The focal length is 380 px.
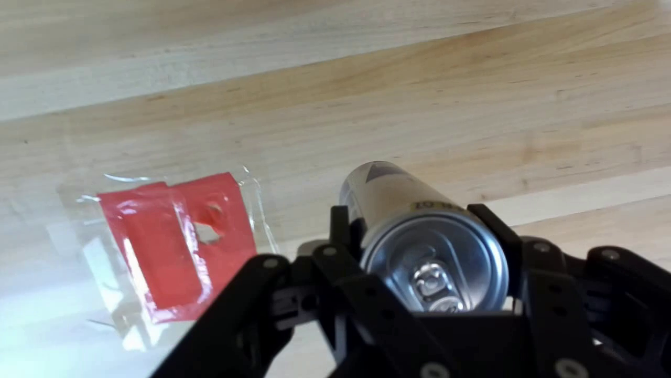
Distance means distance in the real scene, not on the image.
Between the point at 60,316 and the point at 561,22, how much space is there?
57.0 centimetres

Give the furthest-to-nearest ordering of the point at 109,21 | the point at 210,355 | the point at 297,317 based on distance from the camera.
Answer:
1. the point at 109,21
2. the point at 297,317
3. the point at 210,355

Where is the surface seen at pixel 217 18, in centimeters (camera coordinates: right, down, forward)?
(-10.1, -14.4, 32.2)

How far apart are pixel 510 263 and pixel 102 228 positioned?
0.37m

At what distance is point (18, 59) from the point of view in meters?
0.32

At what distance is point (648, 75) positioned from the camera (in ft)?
1.23

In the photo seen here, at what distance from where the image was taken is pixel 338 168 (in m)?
0.38

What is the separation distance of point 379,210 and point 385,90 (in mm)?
235

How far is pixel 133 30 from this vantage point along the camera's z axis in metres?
0.32

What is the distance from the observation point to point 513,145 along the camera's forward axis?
1.263 feet

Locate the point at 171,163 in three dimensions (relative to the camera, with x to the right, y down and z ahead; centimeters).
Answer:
(-15.5, -2.5, 35.8)

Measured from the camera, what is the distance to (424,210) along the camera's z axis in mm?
130

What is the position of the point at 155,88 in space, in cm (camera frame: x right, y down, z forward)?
(-15.9, -8.9, 33.5)

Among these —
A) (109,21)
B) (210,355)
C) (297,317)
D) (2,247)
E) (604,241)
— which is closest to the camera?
(210,355)

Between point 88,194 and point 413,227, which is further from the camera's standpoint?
point 88,194

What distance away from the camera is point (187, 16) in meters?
0.32

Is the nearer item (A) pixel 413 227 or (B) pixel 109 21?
(A) pixel 413 227

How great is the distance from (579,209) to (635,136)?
0.09 meters

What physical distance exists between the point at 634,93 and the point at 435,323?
1.353ft

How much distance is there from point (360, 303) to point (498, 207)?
13.92 inches

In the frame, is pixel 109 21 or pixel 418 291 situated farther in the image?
pixel 109 21

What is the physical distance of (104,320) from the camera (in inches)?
16.01

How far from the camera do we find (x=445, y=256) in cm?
13.2
